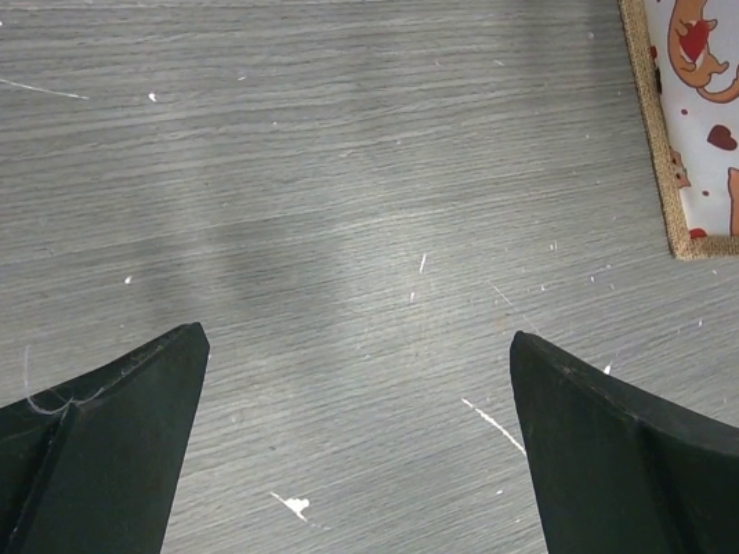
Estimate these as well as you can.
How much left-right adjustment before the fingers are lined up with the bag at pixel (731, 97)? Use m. 0.176 m right
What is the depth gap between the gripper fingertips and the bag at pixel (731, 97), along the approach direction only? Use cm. Approximately 14.6 cm
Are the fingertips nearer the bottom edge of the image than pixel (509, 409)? No
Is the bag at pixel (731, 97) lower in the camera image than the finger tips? No
